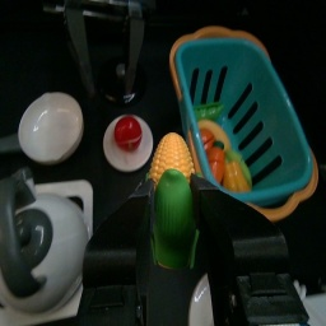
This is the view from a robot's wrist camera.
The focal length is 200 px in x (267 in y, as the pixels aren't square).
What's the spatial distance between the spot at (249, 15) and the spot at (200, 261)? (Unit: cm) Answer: Roughly 56.4 cm.
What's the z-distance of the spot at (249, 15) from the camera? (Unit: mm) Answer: Roughly 601 mm from the viewpoint.
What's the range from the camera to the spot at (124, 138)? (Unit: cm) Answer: Roughly 36.5 cm.
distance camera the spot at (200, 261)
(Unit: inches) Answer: About 13.4 in.
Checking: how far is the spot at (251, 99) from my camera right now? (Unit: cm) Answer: Around 39.7 cm.
